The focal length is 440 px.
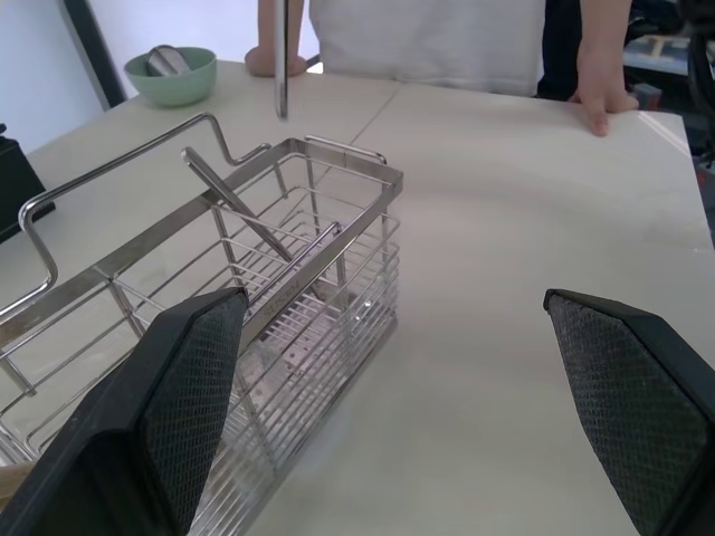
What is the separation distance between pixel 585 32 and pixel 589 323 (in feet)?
2.044

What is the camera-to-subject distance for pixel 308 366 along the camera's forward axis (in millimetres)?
270

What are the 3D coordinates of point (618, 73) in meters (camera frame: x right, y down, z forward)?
(0.342, -0.258, 0.570)

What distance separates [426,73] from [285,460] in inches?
24.29

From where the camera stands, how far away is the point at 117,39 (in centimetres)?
87.8

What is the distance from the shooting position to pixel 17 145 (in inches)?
16.52

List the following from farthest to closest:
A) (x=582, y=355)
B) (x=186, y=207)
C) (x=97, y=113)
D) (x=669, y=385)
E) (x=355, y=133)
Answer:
(x=97, y=113), (x=355, y=133), (x=186, y=207), (x=582, y=355), (x=669, y=385)

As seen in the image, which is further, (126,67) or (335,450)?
(126,67)

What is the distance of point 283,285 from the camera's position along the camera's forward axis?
18.0cm

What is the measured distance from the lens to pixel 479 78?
66.6 centimetres

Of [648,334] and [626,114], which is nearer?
[648,334]

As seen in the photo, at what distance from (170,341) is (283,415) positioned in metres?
0.214

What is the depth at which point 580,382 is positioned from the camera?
90 mm

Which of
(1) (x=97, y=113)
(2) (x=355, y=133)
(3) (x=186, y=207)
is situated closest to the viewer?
(3) (x=186, y=207)

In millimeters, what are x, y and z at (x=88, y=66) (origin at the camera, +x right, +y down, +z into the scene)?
(-519, -393, 839)

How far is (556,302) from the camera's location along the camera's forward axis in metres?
0.102

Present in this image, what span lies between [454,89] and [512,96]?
3.43 inches

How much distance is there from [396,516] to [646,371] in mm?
208

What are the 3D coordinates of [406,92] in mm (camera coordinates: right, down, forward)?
(74, -271, 669)

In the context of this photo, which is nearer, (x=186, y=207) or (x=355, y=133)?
(x=186, y=207)

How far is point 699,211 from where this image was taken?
0.429m

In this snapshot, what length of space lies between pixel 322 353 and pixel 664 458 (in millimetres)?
231

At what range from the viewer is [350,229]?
0.211 meters
